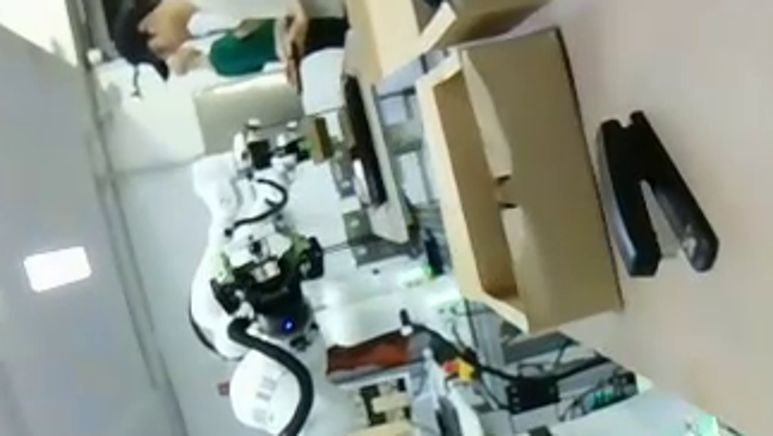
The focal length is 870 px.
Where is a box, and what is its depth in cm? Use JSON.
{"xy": [525, 226], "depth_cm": 69.3}
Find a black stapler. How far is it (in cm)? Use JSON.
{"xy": [637, 161], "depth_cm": 54.9}
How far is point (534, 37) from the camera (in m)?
0.680
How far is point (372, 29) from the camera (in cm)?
97.0
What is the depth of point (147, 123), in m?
5.841
